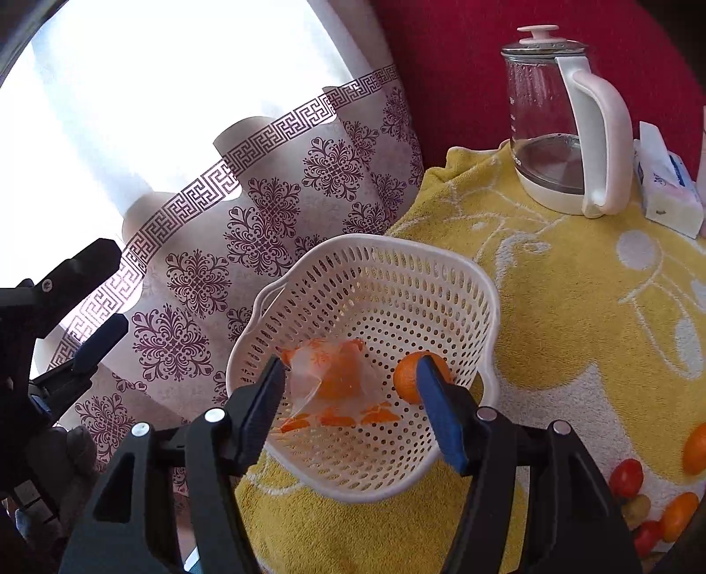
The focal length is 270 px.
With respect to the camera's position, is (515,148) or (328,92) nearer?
(515,148)

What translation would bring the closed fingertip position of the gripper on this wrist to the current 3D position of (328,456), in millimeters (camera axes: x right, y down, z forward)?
(-15, 70, 21)

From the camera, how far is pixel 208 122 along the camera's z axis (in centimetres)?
35.6

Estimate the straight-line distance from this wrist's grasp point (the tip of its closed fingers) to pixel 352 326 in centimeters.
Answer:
12.3

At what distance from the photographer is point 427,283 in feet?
0.660

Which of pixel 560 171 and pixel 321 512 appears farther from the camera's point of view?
pixel 560 171

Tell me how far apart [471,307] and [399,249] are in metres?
0.068

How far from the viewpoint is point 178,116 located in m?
0.304

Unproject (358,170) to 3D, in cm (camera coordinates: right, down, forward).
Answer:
(1.4, -24.1, 50.5)

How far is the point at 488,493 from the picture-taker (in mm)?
43

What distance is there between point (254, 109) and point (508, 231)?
46.4 centimetres

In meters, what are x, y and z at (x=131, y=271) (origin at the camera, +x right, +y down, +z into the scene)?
(-0.284, -0.025, 0.266)

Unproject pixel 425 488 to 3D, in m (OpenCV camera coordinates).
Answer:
(0.050, 0.133, 0.142)

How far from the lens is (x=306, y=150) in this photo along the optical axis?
457mm

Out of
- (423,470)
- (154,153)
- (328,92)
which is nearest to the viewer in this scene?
(423,470)

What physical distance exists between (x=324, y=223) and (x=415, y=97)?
0.509m

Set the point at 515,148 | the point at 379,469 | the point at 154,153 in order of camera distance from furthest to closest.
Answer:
the point at 154,153 > the point at 515,148 > the point at 379,469

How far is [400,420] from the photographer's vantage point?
17.5 centimetres

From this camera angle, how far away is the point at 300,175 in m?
0.502

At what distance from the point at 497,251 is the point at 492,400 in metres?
0.161

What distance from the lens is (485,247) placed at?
0.239 metres

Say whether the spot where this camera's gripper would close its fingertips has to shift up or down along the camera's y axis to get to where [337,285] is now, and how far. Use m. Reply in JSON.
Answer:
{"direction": "up", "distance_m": 0.042}

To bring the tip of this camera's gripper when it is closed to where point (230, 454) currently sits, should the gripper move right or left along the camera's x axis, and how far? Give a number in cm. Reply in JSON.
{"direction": "left", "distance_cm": 3.5}

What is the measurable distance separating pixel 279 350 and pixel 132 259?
0.256 metres

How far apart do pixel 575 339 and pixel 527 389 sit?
56 mm

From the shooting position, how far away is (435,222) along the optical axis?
29.6cm

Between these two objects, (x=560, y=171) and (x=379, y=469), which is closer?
(x=379, y=469)
